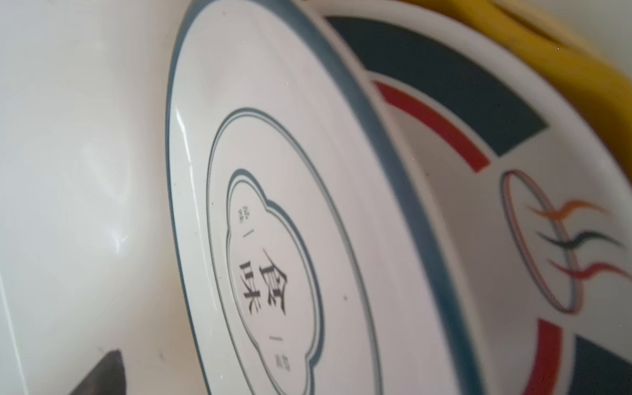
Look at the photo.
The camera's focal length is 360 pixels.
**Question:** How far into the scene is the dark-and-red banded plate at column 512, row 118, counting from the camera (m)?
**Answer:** The depth is 0.095 meters.

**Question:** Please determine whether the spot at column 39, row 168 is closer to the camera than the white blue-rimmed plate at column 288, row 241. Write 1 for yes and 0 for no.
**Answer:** 0

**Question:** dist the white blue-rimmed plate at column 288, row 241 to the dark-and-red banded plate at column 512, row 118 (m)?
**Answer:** Somewhere around 0.064 meters.

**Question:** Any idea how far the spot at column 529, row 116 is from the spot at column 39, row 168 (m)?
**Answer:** The distance is about 0.191 meters.

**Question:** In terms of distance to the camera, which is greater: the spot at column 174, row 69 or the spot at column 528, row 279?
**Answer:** I'd go with the spot at column 174, row 69.

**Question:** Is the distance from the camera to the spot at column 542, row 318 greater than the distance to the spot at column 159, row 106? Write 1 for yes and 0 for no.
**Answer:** 0

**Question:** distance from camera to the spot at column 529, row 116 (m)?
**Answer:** 0.092 meters from the camera.

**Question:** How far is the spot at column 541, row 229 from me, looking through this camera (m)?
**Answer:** I'd estimate 0.101 meters.

